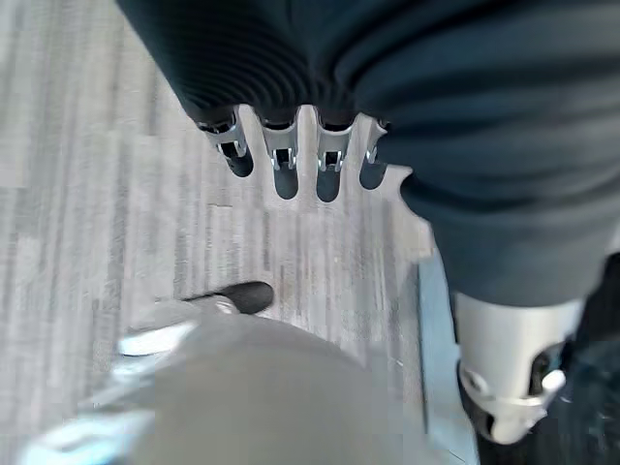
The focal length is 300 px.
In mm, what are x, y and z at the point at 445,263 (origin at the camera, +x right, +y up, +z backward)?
(34, -4, -81)

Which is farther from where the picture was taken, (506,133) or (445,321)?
(445,321)

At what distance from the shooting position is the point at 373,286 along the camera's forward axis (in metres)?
0.680

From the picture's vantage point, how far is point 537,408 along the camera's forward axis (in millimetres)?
99

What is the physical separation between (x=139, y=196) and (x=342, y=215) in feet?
1.351

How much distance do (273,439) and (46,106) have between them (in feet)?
2.462

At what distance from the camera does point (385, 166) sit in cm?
15.9

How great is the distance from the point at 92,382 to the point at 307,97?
0.652 meters

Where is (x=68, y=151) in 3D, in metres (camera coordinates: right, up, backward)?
(-0.466, 0.183, -0.564)

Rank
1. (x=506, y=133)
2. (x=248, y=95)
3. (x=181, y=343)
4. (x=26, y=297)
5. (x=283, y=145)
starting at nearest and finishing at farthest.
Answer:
1. (x=506, y=133)
2. (x=248, y=95)
3. (x=283, y=145)
4. (x=181, y=343)
5. (x=26, y=297)

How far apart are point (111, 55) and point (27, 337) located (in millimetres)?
555

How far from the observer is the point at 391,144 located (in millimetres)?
66

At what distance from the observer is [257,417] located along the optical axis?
13.0 centimetres

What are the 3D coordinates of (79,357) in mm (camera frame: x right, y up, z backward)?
(-414, -189, -525)

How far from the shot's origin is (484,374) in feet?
0.315

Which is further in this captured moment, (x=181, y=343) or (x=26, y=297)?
(x=26, y=297)

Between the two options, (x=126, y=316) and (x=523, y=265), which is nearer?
(x=523, y=265)

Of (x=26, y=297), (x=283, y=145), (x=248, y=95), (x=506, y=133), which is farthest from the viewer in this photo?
(x=26, y=297)

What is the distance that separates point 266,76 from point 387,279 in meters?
0.655

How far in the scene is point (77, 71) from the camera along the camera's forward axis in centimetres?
58.7

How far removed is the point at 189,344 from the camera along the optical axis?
0.634ft

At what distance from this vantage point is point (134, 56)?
0.617 meters
